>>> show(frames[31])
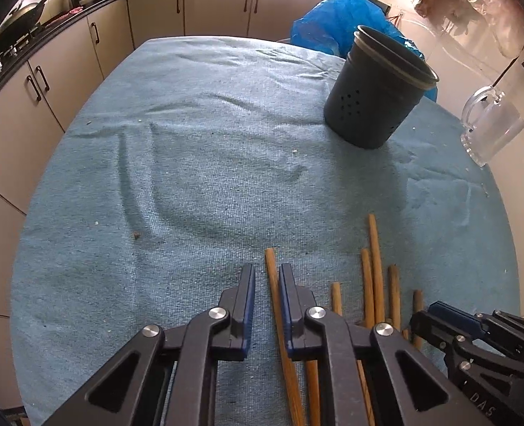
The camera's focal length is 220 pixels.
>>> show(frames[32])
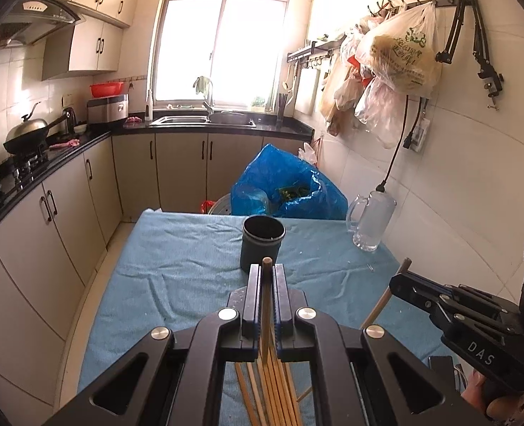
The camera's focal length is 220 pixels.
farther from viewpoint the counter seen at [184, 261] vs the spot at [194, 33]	spot at [194, 33]
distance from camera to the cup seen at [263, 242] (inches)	15
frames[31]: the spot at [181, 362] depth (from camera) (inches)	2
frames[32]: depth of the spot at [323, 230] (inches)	24
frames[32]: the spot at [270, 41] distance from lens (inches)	59
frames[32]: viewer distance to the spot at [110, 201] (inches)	51
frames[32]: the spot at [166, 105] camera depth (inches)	67
